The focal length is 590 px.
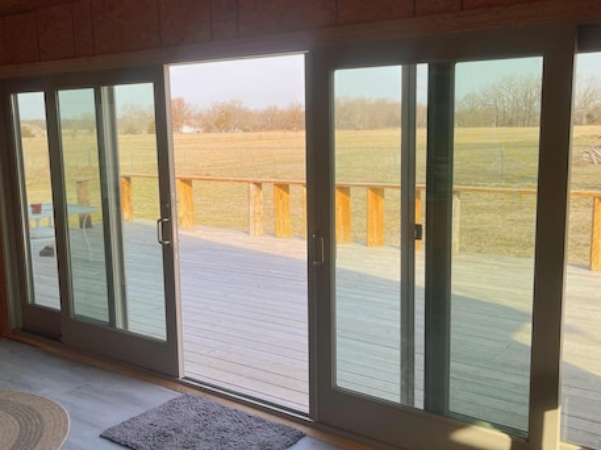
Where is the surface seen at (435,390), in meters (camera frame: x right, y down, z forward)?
(0.64, 0.78, 2.77)

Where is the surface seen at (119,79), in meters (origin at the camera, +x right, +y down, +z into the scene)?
(-1.14, -0.92, 3.70)

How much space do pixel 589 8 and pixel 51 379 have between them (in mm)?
3681

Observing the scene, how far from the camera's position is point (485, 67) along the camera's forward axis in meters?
2.42

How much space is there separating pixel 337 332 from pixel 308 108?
1.16 meters

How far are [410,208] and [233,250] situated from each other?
4.96 metres

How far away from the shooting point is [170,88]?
11.7ft

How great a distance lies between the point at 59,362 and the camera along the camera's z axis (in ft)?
13.7

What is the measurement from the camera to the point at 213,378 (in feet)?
12.6

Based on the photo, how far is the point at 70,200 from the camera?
4226 mm

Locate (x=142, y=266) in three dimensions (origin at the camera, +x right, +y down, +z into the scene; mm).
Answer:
(-1052, 276, 3942)

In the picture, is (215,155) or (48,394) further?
(215,155)

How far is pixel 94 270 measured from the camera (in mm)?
4192

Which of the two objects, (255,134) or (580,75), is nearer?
(580,75)

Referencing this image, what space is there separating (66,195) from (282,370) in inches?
77.8

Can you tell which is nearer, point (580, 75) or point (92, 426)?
point (580, 75)

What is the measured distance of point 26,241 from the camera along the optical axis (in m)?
4.63

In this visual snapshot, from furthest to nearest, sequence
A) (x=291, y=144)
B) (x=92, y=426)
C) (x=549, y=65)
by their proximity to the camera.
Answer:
1. (x=291, y=144)
2. (x=92, y=426)
3. (x=549, y=65)

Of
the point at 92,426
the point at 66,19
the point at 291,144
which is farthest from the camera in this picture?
the point at 291,144

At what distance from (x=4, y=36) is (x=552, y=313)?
13.4 ft

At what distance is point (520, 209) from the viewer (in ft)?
8.03

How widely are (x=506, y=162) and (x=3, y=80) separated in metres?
3.79

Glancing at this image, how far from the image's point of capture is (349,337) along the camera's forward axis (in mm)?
3024
